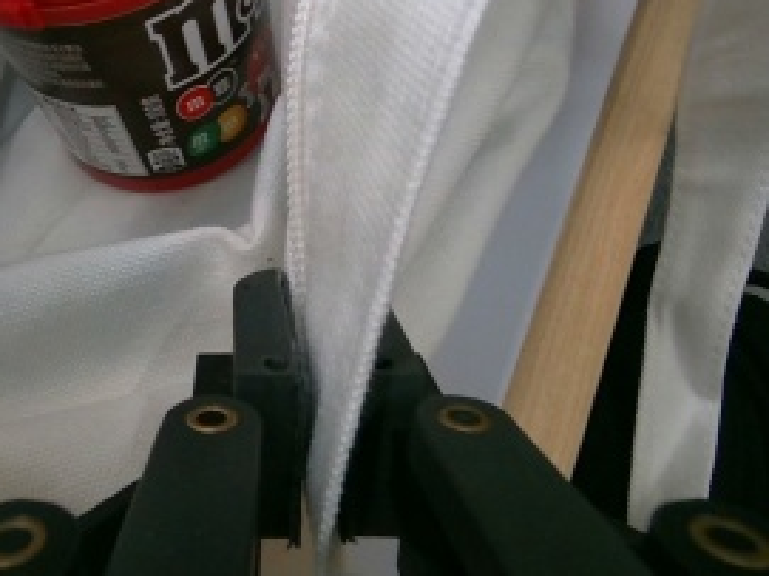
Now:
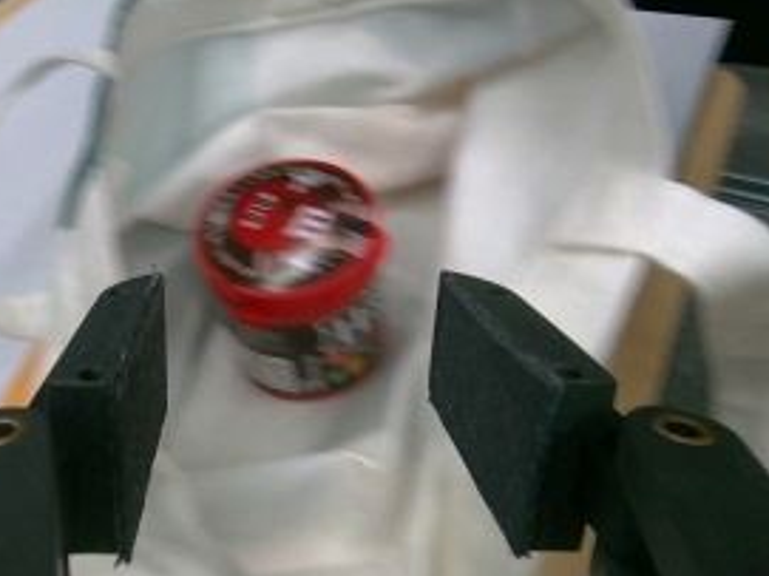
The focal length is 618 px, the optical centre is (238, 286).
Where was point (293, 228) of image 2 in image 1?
out of view
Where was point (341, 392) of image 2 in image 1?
[215, 175]
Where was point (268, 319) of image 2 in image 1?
[44, 10]
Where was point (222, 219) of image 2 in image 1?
out of view
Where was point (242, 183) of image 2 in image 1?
out of view
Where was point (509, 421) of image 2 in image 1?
on the gripper
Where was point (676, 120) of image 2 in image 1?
out of view
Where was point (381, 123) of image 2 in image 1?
out of view
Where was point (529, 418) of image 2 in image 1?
on the gripper
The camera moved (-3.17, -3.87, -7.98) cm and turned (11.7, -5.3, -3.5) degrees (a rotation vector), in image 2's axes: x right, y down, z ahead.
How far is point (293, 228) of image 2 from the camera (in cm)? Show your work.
Same point in image 1: out of view, so can't triangulate
Depth by eye ≈ 20.6 cm
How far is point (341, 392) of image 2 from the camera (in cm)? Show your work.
Same point in image 1: (215, 175)
Lens distortion: small
With the camera's turn undone = (215, 175) rotated by (-11.7, 5.3, 3.5) degrees = (275, 303)
Parallax in y = 303 - 392 = -89 px
Pixels from centre = 303 - 286 = 17 px
Depth = (focal length · move down - pixels from centre · move ahead) / parallax = (618 · (-3.87) - 17 · (-7.98)) / (-89) = (-2391.66 - (-135.66)) / (-89) = -2256 / (-89) = 25.3 cm
